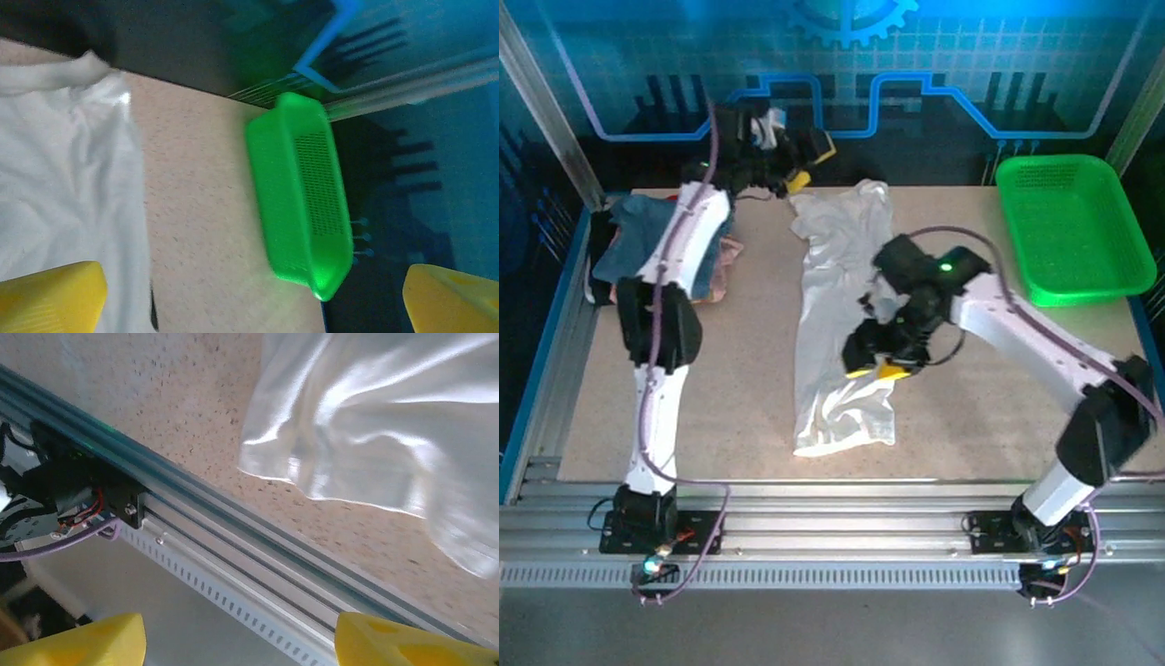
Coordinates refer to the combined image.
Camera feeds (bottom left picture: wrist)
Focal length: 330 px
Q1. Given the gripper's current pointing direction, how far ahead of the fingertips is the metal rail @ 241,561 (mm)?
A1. Around 214 millimetres.

